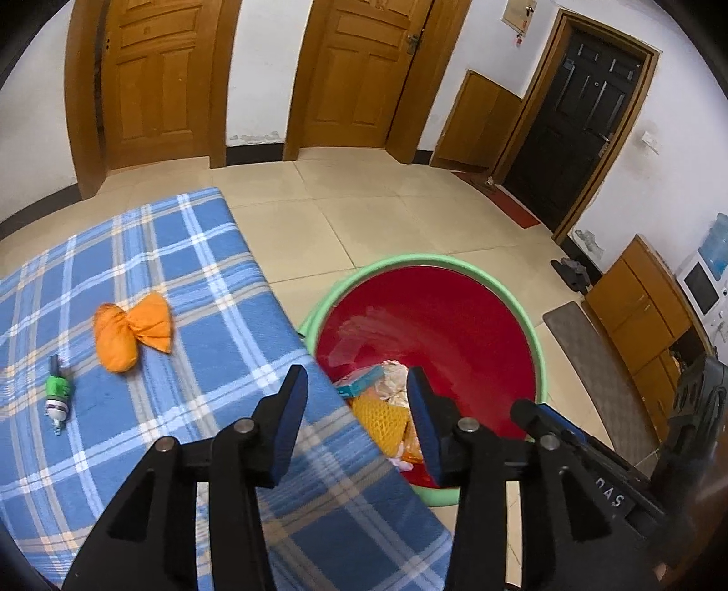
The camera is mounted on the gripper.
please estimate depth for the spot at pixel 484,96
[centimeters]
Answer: Depth: 157.4 centimeters.
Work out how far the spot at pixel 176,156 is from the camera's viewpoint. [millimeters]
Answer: The spot at pixel 176,156 sits about 1315 millimeters away.
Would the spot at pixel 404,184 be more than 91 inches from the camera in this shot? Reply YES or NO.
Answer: NO.
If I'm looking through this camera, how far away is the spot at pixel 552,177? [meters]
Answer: Maybe 1.830 meters.
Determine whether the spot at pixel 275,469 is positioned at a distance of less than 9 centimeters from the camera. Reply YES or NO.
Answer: YES.
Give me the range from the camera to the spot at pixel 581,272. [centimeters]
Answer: I'd estimate 149.2 centimeters.
